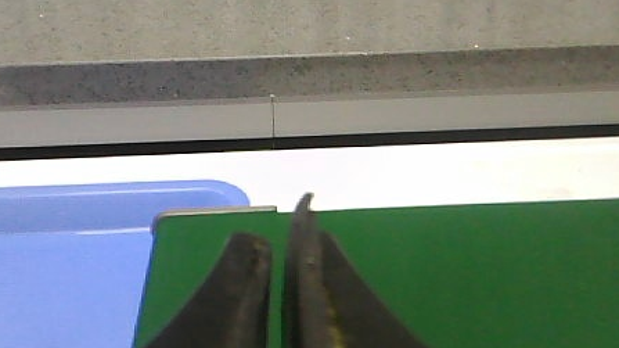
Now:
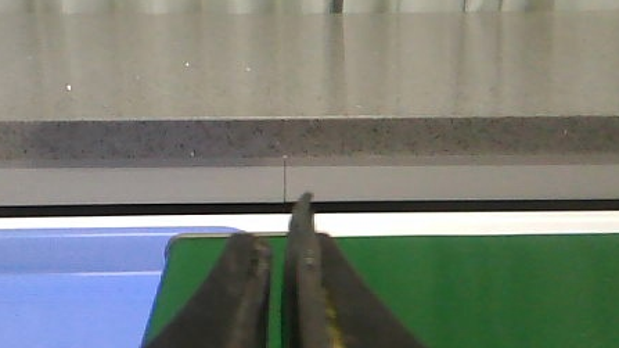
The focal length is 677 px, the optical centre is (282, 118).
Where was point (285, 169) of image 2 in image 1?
[273, 106]
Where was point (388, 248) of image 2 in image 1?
[377, 225]
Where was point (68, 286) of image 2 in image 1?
[58, 246]
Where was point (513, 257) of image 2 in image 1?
[502, 234]
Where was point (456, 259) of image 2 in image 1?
[445, 239]
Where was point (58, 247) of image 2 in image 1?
[44, 207]
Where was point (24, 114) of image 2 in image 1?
out of view
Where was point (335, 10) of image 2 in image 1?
out of view
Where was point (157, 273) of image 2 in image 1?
[146, 230]
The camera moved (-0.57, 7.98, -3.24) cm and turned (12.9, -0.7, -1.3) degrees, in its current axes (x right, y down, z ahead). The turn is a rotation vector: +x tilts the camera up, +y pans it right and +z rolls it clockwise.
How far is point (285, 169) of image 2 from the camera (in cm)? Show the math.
Match in image 1: (273, 106)
Lens distortion: small
Corrected for the turn = (273, 106) rotated by (-12.9, 0.7, 1.3) degrees = (280, 260)
Shift in y = 260 − 169 = 91 px
Pixels from centre = 260 − 118 = 142 px
Depth = (focal length × move down − pixels from centre × move ahead) / shift = (677 × 7.98 − 142 × (-3.24)) / 91 = (5402.46 − (-460.08)) / 91 = 5862.54 / 91 = 64.4 cm
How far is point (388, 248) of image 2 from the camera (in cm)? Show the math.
Match in image 1: (377, 225)
Lens distortion: small
Corrected for the turn = (377, 225) rotated by (-12.9, 0.7, 1.3) degrees = (388, 393)
Shift in y = 393 − 248 = 145 px
Pixels from centre = 393 − 118 = 275 px
Depth = (focal length × move down − pixels from centre × move ahead) / shift = (677 × 7.98 − 275 × (-3.24)) / 145 = (5402.46 − (-891)) / 145 = 6293.46 / 145 = 43.4 cm
